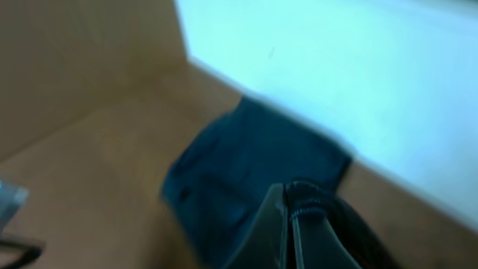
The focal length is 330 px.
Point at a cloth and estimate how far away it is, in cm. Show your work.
Location: (253, 150)
Endpoints: (178, 219), (310, 130)
Size in the image = √((310 − 178)² + (219 − 130)²) = 159 px
Real size ≈ 30.0 cm
Distance from the camera = focal length × real size / size in the image = 330 × 30.0 / 159 = 62.3 cm
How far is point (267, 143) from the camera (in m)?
0.644
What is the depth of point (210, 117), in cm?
80.3
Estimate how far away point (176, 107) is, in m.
0.834
